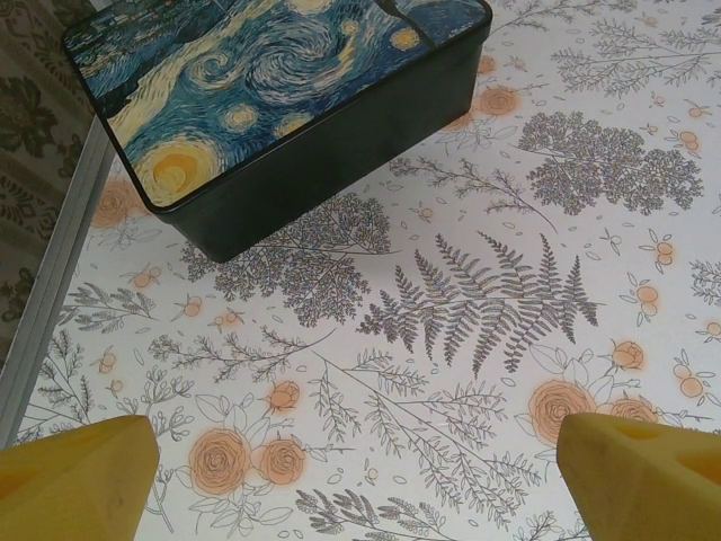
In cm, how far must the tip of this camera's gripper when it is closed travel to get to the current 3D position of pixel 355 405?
19.4

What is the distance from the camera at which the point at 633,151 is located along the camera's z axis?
326mm

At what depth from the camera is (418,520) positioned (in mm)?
255

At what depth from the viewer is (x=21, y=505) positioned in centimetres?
6.0

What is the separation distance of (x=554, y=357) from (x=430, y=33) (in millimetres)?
219

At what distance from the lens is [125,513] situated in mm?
84

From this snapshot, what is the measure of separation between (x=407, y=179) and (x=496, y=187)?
0.066 metres

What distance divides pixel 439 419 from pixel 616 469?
0.668 ft

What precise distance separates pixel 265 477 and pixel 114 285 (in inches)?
7.10

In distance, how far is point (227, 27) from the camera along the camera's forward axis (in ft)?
0.943

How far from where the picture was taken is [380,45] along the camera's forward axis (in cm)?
27.1

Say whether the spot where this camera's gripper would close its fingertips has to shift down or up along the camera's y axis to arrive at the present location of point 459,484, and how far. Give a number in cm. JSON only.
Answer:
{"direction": "down", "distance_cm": 9.2}

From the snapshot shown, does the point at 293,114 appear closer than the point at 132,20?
Yes

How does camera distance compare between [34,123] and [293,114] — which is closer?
[293,114]

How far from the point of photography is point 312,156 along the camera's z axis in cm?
27.9

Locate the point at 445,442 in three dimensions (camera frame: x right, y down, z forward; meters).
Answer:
(0.050, 0.105, 0.269)

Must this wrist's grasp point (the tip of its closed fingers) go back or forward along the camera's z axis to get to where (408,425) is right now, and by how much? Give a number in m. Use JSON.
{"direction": "forward", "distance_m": 0.180}

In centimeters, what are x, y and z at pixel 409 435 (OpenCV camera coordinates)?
(2.8, 10.2, 27.2)

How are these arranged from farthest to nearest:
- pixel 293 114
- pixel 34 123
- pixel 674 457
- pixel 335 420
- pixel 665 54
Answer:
pixel 34 123 > pixel 665 54 > pixel 335 420 > pixel 293 114 > pixel 674 457

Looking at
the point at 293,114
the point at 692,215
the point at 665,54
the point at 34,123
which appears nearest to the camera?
the point at 293,114

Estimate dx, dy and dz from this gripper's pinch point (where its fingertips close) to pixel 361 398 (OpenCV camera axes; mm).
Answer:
(-4, 47, 188)

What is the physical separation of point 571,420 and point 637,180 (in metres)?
0.291

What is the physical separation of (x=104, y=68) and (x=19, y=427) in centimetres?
24.8

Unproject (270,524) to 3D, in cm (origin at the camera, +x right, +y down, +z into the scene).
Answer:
(-5.6, 15.2, 26.1)

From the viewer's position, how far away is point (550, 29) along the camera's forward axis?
0.373 meters

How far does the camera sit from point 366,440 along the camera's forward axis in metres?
0.273
